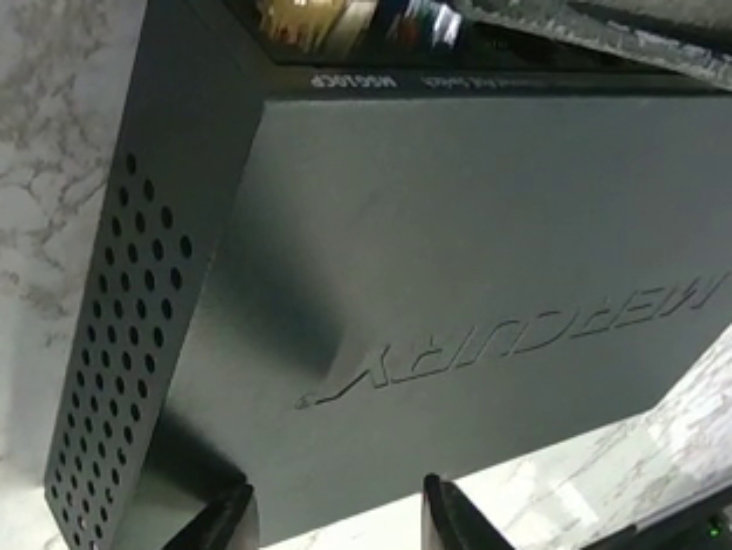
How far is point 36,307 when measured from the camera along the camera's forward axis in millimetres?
127

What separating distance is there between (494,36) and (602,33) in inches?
0.74

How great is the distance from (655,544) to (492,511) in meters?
0.257

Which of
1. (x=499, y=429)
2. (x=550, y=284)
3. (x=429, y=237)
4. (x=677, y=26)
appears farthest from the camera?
(x=499, y=429)

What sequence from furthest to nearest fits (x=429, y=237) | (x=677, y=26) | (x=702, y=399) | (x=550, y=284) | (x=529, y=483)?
(x=702, y=399), (x=529, y=483), (x=550, y=284), (x=429, y=237), (x=677, y=26)

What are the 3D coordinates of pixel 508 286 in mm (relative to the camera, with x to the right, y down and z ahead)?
(22, 2, 145)

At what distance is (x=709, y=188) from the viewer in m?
0.157

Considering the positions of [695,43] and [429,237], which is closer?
[695,43]

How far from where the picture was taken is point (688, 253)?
6.82 inches

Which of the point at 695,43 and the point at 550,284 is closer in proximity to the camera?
the point at 695,43

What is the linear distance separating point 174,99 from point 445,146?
0.031 meters

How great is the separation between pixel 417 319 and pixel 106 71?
5.6cm

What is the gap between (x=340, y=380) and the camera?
5.41 inches

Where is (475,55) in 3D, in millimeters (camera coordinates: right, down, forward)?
(13, -26, 112)

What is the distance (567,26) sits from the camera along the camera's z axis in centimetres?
9.8

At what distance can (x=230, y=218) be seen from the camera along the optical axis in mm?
99

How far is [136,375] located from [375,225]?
38 millimetres

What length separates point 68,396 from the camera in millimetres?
141

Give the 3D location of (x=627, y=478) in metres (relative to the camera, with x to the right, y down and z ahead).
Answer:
(0.119, 0.093, 0.411)

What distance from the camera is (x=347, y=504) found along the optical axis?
17.4 centimetres

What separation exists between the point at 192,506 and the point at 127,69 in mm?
69

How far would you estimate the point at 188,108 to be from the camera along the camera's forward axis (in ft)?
0.331

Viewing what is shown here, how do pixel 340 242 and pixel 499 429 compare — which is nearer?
pixel 340 242
